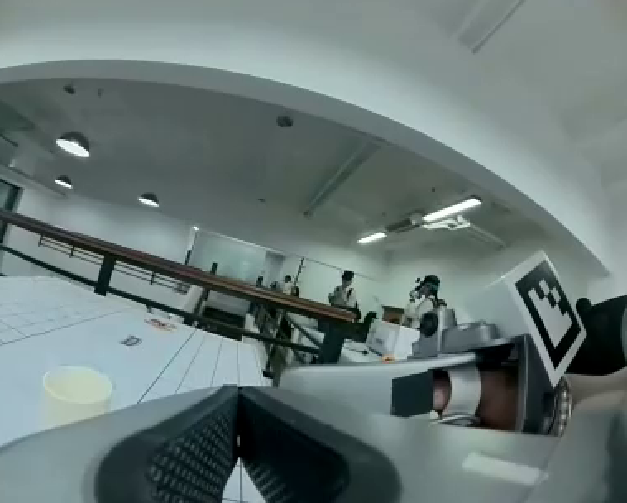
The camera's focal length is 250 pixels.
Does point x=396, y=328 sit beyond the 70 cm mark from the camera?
Yes
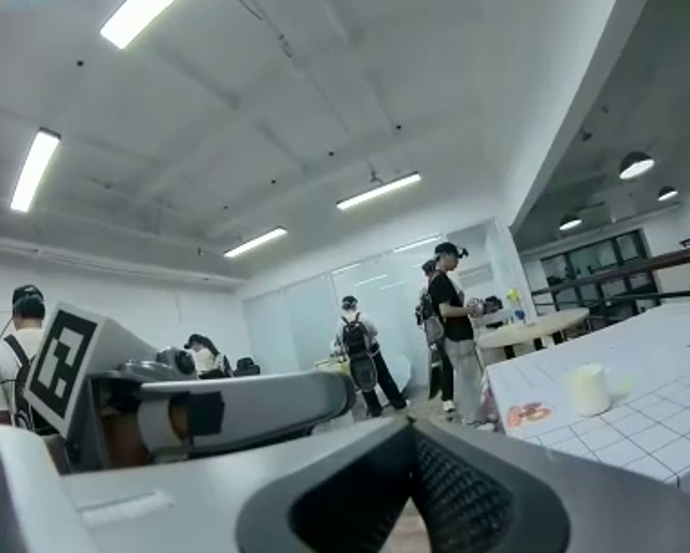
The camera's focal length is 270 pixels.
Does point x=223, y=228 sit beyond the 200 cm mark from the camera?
Yes
